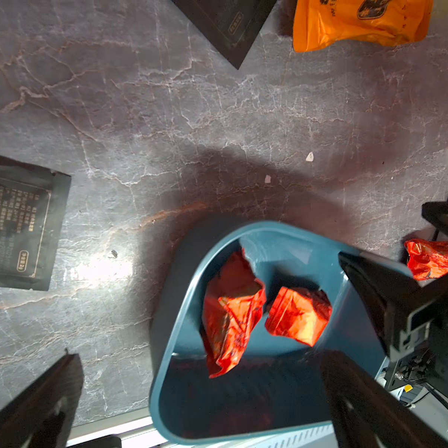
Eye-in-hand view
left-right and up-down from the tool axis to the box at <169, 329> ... 0.02 m to the left, 0.04 m down
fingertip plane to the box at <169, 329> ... 0.05 m
